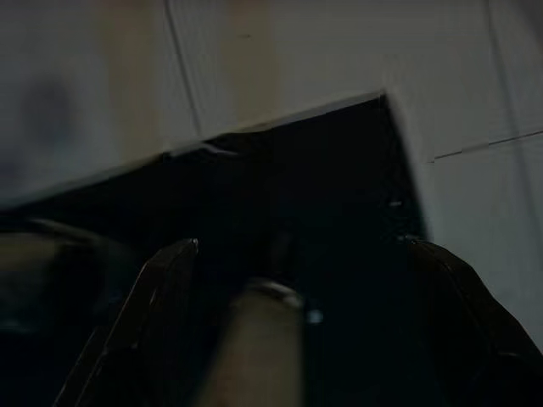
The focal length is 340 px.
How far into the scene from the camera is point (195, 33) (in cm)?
64.8

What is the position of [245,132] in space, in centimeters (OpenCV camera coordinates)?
(-4.5, -12.0, 60.5)

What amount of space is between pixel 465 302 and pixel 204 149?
1.815 ft

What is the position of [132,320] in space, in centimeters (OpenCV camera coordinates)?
(-2.9, 2.6, 7.2)

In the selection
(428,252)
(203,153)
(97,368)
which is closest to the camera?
(97,368)

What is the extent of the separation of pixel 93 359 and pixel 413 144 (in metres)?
0.624

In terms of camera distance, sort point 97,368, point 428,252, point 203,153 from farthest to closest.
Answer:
1. point 203,153
2. point 428,252
3. point 97,368

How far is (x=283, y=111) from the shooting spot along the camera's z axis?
61.6cm

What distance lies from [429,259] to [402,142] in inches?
21.91

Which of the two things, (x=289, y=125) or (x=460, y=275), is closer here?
(x=460, y=275)

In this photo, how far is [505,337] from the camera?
69 millimetres

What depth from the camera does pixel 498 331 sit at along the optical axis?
0.228 feet

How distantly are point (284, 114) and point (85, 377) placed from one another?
23.05 inches

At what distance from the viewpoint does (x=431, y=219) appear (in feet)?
1.963

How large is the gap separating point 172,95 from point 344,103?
0.322 m

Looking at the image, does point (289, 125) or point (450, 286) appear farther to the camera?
point (289, 125)

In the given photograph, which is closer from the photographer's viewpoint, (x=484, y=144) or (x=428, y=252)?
(x=428, y=252)

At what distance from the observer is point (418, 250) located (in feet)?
0.332

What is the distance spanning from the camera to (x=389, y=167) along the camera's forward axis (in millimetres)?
592

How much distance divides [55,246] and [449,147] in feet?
2.050

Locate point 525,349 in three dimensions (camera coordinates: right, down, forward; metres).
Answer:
(0.050, 0.029, 0.066)

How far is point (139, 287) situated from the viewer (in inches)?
3.18

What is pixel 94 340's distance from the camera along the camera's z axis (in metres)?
0.070
